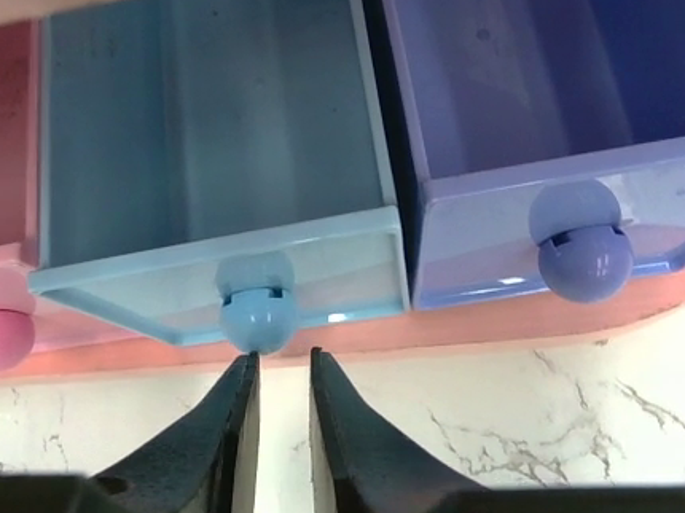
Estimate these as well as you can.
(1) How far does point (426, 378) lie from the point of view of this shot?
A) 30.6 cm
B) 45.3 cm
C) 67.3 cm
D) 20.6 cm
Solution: D)
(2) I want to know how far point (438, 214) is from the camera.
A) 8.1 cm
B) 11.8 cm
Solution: B)
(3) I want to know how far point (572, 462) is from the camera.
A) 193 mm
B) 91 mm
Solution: A)
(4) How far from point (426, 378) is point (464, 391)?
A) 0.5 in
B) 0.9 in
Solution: A)
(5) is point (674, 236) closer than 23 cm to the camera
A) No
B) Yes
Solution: B)
